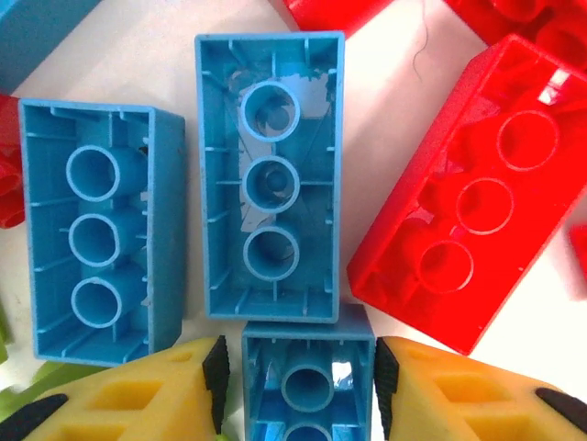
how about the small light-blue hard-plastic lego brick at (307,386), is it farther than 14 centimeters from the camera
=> no
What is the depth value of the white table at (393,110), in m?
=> 0.097 meters
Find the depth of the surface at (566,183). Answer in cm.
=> 7.7 centimeters
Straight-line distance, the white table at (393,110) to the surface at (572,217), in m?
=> 0.058 meters
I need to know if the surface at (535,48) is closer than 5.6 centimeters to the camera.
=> no
